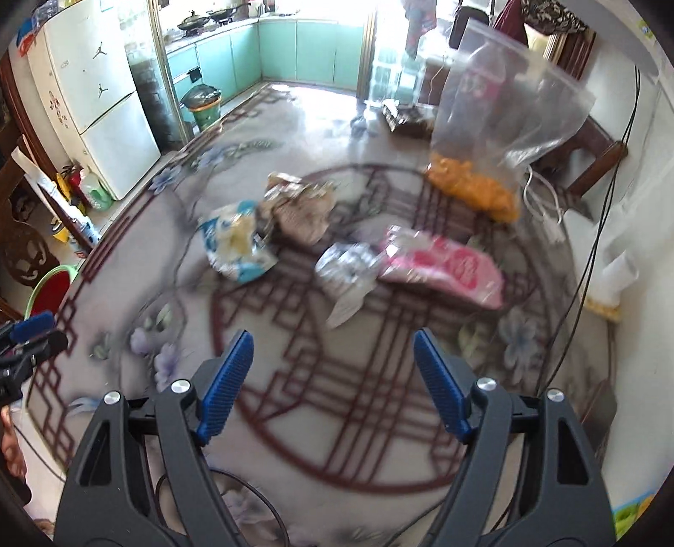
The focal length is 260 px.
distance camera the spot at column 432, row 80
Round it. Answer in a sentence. The camera is 0.74 meters from the spot at column 432, row 80.
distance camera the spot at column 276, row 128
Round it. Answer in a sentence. The camera is 0.42 meters from the spot at column 276, row 128.
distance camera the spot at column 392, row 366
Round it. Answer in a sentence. The camera is 0.24 meters from the spot at column 392, row 366.
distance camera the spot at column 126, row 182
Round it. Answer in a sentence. The camera is 1.26 meters from the spot at column 126, row 182.
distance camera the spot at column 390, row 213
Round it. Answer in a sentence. The camera is 0.33 meters from the spot at column 390, row 213.
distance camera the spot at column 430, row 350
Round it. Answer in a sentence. The camera is 0.10 meters from the spot at column 430, row 350.
